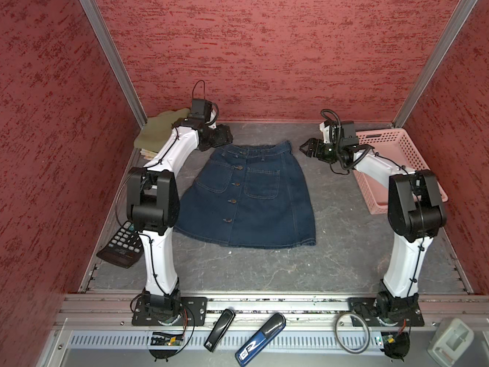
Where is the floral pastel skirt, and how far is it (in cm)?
(144, 151), 109.4 cm
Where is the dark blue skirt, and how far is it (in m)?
(254, 195), 0.986 m
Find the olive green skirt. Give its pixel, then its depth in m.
(155, 130), 1.151 m
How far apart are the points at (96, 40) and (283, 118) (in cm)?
79.5
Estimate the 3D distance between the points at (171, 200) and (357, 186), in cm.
74.1
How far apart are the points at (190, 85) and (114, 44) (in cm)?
30.4
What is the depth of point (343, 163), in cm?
74.3
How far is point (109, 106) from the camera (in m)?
0.995
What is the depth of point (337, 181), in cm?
104.2
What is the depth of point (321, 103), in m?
1.195
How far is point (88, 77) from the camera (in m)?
0.880
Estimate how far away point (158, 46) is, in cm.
98.1
